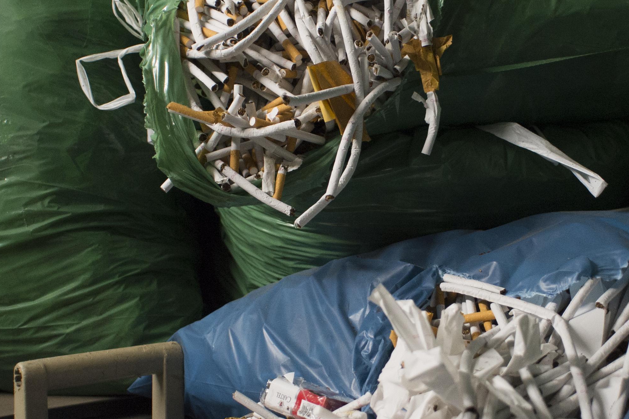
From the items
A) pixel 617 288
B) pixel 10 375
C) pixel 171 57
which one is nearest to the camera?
pixel 617 288

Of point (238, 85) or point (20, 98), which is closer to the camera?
point (238, 85)

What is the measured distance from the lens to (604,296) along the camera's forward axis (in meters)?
0.74

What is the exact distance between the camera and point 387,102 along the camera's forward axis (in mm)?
900

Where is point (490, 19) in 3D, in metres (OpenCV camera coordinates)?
(0.19, -0.20, 0.91)

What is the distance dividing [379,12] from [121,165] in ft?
1.76

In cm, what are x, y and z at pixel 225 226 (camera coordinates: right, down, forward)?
(-13, 3, 127)

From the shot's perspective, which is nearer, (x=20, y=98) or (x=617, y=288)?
(x=617, y=288)

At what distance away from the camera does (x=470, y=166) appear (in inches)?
40.1

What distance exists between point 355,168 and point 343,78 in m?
0.10

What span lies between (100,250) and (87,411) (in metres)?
0.22

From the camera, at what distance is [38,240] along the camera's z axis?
1200 mm

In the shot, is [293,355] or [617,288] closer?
[617,288]

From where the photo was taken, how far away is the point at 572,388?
669mm

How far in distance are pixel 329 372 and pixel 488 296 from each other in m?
0.22

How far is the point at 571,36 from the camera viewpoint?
0.95 metres

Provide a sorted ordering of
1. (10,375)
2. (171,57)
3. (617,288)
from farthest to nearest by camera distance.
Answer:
1. (10,375)
2. (171,57)
3. (617,288)

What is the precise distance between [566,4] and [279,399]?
0.52 meters

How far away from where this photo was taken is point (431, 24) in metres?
0.87

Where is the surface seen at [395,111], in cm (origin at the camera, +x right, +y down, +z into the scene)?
(9, -10, 92)

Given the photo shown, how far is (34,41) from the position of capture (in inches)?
48.3

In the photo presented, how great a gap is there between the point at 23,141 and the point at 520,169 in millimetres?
652

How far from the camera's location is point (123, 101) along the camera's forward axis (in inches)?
43.9
